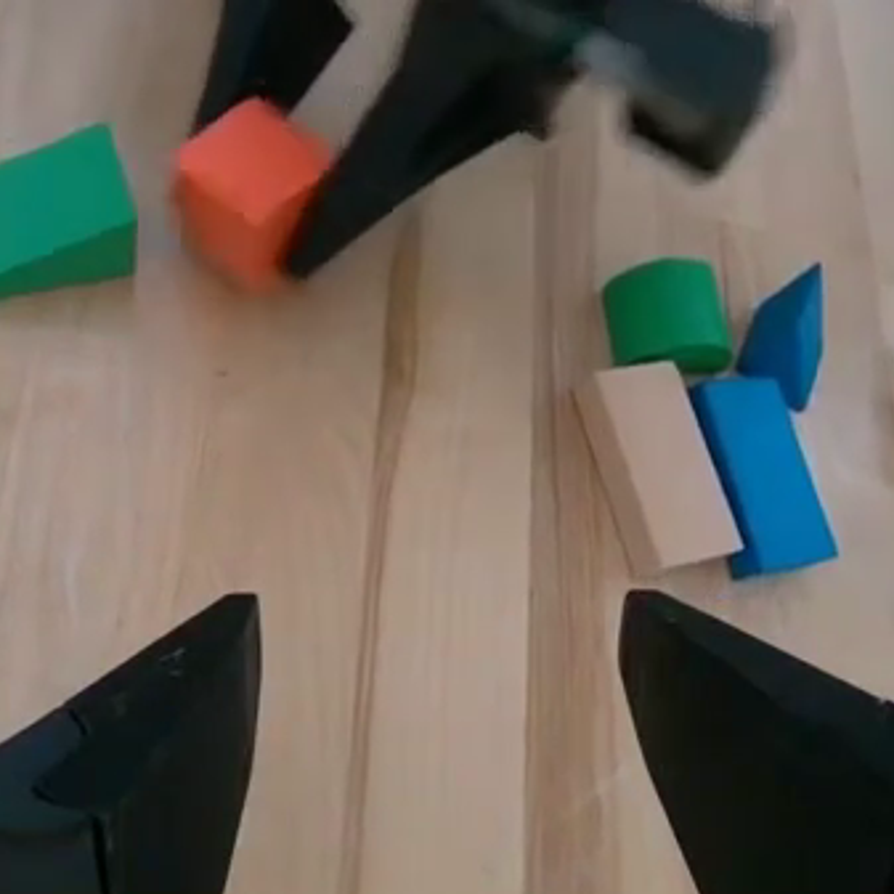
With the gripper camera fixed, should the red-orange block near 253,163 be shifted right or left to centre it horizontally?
Right
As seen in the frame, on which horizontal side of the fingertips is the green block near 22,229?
Left
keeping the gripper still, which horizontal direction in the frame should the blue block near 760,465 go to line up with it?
Left
